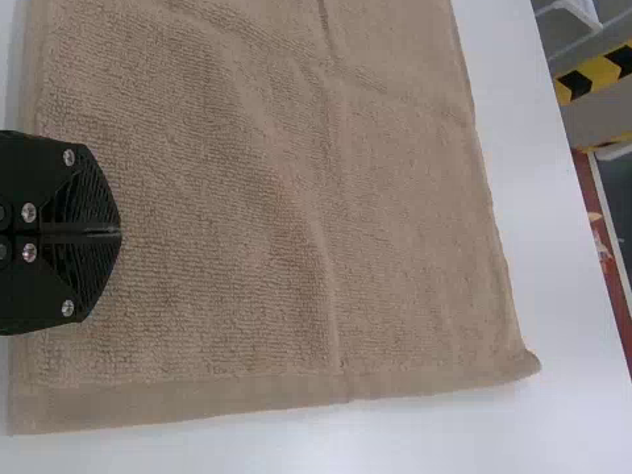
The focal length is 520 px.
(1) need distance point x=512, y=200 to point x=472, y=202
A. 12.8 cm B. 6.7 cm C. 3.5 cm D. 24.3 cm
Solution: B. 6.7 cm
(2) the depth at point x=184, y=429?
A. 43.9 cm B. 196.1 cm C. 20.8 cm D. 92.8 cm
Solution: C. 20.8 cm
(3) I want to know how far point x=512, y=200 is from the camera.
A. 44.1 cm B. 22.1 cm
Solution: A. 44.1 cm
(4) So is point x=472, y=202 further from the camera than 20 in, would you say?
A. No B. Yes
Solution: A. No
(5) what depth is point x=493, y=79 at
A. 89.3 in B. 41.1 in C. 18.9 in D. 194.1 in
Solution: C. 18.9 in
